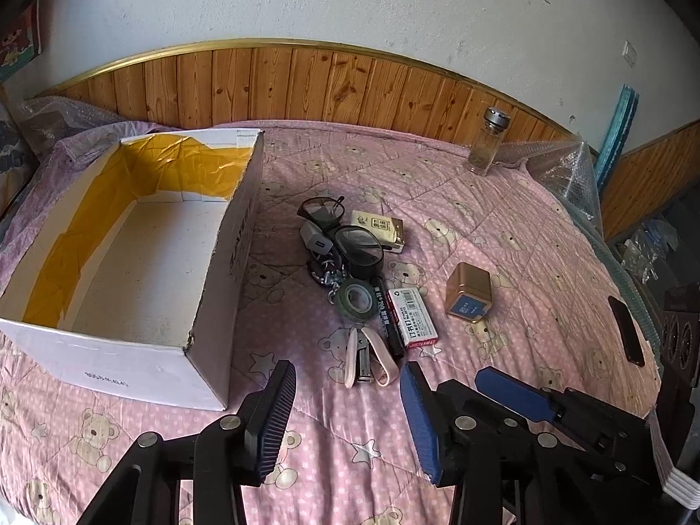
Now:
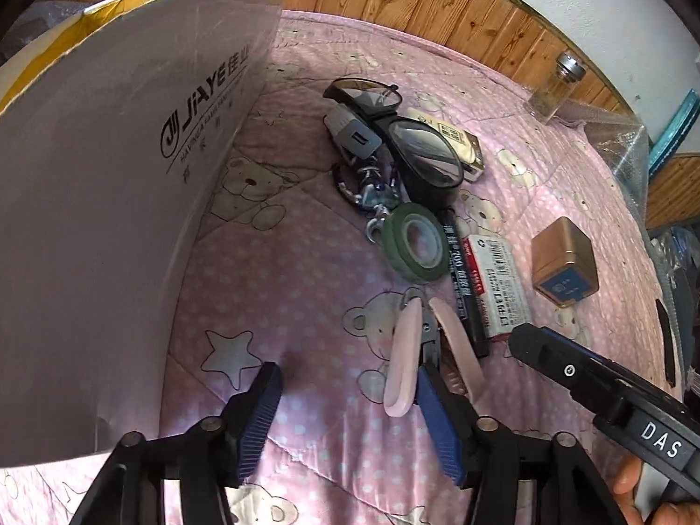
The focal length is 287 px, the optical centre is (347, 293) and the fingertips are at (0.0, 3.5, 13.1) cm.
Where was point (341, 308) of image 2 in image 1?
[317, 338]
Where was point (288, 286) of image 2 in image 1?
[289, 329]
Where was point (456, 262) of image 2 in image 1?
[380, 307]
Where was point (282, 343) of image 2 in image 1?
[288, 356]
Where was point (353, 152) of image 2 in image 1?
[317, 252]
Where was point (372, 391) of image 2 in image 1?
[336, 377]
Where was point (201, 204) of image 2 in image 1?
[240, 292]
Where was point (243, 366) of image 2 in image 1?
[270, 368]
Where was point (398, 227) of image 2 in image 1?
[343, 294]
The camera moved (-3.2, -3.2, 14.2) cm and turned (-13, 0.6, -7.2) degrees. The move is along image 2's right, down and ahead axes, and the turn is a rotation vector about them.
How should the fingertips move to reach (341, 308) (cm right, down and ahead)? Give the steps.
Match in image 1: (317, 338)
Lens distortion: small
Corrected for the turn = (317, 338) rotated by (13, -0.6, 7.2) degrees = (313, 268)
Disparity in y = 268 - 308 = -40 px
Pixels from centre = 268 - 293 = -25 px
Depth = (focal length * move down - pixels from centre * move ahead) / disparity = (287 * (-3.2) - (-25) * 14.2) / (-40) = (-918.4 - (-355)) / (-40) = -563.4 / (-40) = 14.1 cm
Right of the camera = (x - centre x) * depth / focal length = (341 - 347) * 14.1 / 287 = -0.3 cm
Down from the camera = (y - centre y) * depth / focal length = (308 - 293) * 14.1 / 287 = 0.7 cm
From the fingertips = (right, down, depth) - fingertips = (-0.3, 0.7, 14.1) - (0.0, 3.5, 13.1) = (-0.3, -2.8, 1.0) cm
Is that point where the fingertips would close? no
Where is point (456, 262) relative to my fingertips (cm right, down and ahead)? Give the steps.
Match in image 1: (380, 307)
Lens distortion: too large to triangulate
Depth by eye: about 17.1 cm
Right of the camera: about 6.9 cm
Down from the camera: about -2.0 cm
From the fingertips = (right, down, depth) - fingertips = (6.9, -2.0, 17.1) - (0.0, 3.5, 13.1) = (6.9, -5.5, 4.0) cm
Is that point where the fingertips would close? no
